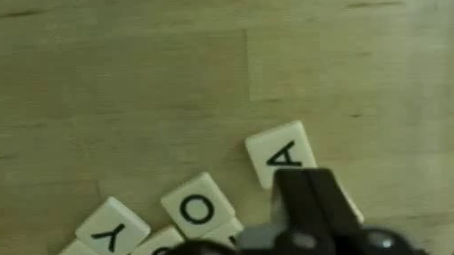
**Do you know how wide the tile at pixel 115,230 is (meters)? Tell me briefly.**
It measures about 0.019m.

